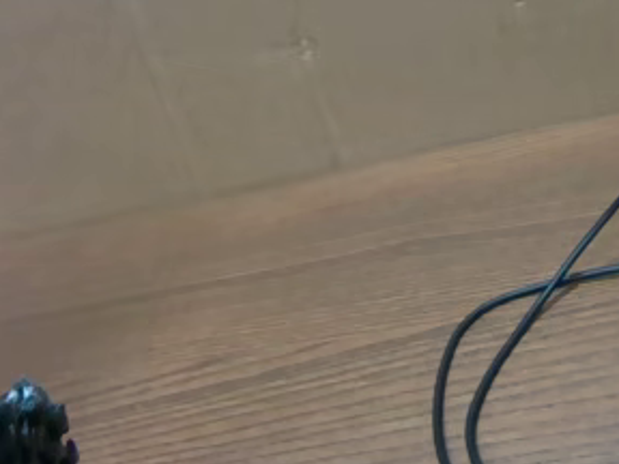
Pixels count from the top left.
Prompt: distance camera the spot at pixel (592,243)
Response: 42 cm

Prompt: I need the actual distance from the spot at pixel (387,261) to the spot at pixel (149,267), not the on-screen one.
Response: 23 cm

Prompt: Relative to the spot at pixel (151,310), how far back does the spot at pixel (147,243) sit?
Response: 11 cm

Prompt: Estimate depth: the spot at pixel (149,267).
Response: 62 cm

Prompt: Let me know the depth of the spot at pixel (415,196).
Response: 56 cm

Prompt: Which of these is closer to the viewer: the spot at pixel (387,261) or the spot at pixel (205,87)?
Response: the spot at pixel (387,261)

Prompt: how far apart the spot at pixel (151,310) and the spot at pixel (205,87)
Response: 22 cm

